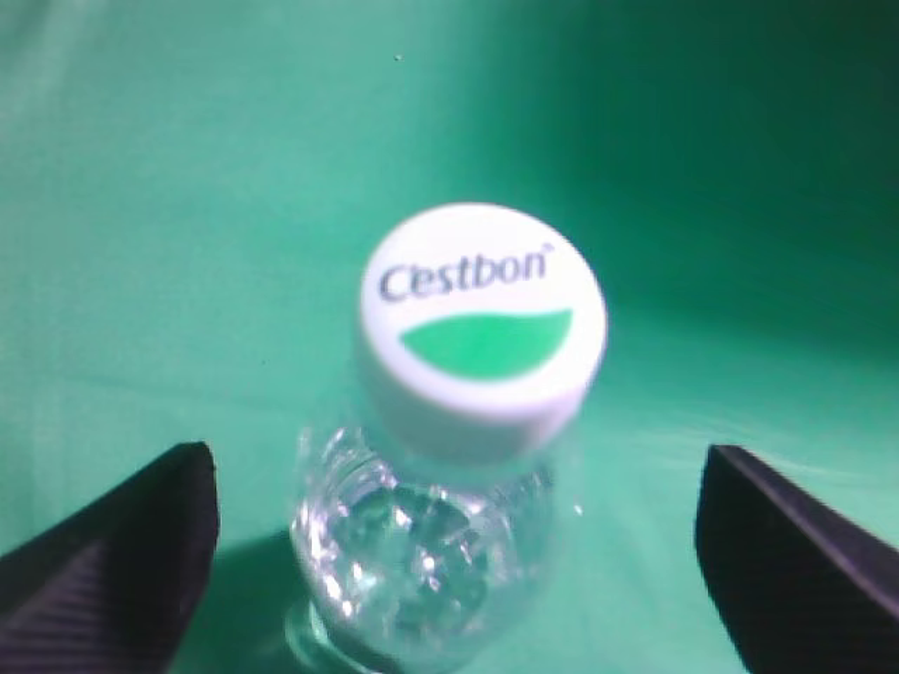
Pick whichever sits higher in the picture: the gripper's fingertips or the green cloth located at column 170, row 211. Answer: the green cloth located at column 170, row 211
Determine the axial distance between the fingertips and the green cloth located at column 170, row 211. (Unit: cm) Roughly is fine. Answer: 21 cm
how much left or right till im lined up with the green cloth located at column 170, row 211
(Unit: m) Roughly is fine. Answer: 0.13 m to the left
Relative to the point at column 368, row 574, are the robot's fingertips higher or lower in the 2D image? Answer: higher
